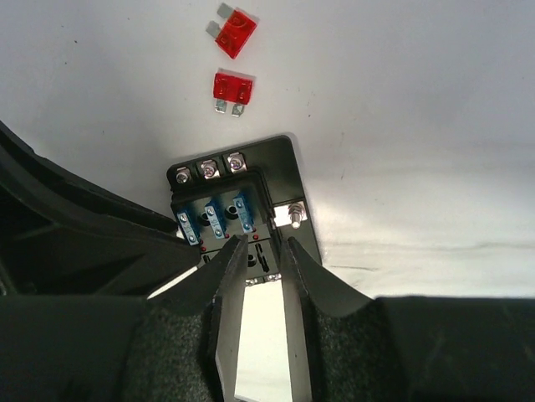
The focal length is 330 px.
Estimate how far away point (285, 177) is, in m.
0.18
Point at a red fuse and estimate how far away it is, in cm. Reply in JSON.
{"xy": [231, 88], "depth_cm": 16.3}
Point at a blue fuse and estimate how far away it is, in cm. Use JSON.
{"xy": [240, 201], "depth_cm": 16.4}
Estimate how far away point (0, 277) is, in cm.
10.0
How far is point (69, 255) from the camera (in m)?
0.12
